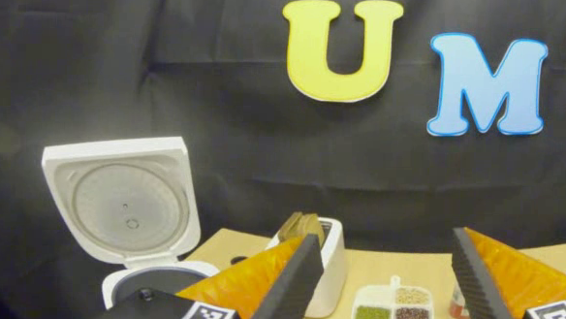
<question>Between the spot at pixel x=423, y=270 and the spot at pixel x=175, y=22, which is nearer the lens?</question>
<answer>the spot at pixel x=423, y=270</answer>
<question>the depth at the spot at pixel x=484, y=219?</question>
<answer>0.769 m</answer>
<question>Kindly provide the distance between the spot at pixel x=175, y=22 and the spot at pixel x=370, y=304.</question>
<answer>1.094 m</answer>
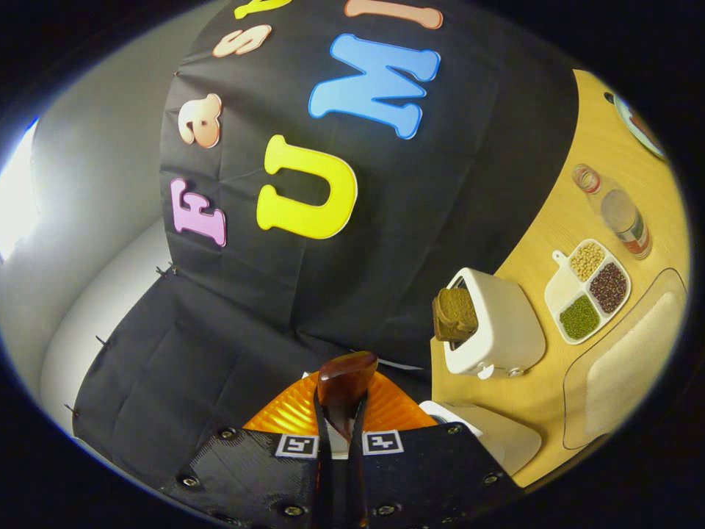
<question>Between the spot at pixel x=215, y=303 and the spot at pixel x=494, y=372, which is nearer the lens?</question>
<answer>the spot at pixel x=494, y=372</answer>
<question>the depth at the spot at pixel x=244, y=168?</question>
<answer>0.614 m</answer>
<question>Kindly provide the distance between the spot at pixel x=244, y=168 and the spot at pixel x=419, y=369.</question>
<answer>1.067 m</answer>
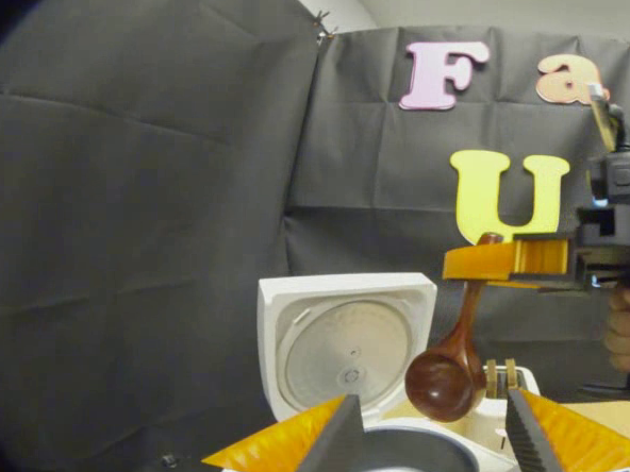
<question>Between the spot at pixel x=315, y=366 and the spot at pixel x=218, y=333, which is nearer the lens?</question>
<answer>the spot at pixel x=315, y=366</answer>
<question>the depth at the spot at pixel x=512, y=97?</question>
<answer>0.831 m</answer>
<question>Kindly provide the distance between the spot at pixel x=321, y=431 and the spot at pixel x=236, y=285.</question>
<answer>0.827 m</answer>
